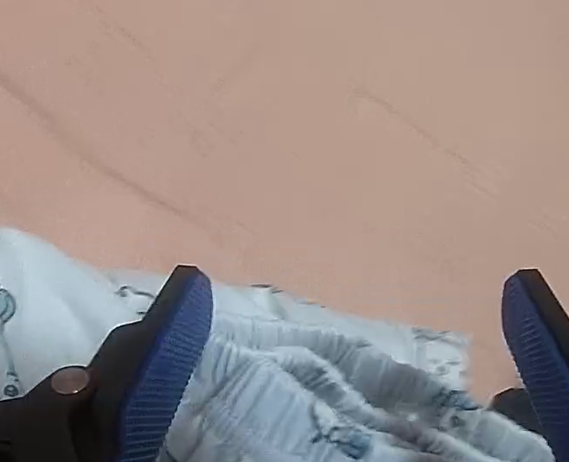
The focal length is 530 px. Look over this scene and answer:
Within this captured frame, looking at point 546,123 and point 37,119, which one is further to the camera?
point 546,123

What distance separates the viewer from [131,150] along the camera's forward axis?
0.222m

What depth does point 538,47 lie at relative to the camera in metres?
0.425

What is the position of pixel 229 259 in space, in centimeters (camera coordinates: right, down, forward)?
(-2.4, 1.3, 23.3)

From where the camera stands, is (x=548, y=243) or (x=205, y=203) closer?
(x=205, y=203)

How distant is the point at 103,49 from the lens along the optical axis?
225 mm

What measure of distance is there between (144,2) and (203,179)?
95mm

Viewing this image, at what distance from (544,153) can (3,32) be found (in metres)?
0.374

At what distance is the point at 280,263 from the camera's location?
0.245 metres

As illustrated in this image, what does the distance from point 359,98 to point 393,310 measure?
0.121m

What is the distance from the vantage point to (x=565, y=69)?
1.442 feet

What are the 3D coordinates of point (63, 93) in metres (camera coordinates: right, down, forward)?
(-0.096, -0.055, 0.211)

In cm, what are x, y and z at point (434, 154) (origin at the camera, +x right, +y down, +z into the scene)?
(9.1, -4.6, 31.6)

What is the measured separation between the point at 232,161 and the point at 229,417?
129 millimetres

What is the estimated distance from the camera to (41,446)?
0.069 m

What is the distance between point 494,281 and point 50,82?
267 millimetres

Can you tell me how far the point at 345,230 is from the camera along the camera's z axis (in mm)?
268

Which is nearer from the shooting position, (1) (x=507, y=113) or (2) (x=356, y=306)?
(2) (x=356, y=306)

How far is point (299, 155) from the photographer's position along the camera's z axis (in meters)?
0.266

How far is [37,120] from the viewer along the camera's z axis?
0.667 ft

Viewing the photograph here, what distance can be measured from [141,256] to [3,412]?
13.9 cm
